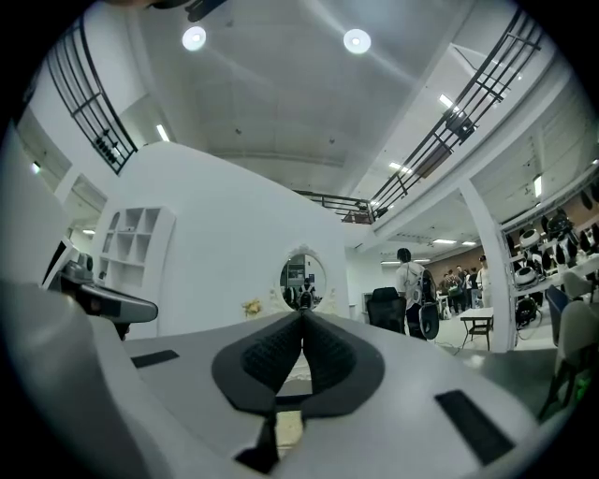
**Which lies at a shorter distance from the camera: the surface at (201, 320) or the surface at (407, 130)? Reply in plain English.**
The surface at (201, 320) is closer to the camera.

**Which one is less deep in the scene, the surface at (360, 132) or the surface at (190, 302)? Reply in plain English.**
The closer one is the surface at (190, 302).

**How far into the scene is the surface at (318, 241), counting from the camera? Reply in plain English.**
Close to 5.2 feet.

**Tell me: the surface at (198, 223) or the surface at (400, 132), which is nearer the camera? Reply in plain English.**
The surface at (198, 223) sits closer.

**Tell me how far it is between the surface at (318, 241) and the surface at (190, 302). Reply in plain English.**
Estimated: 4.9 feet.

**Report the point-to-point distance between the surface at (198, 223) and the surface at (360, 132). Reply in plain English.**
I'd say 17.4 feet.

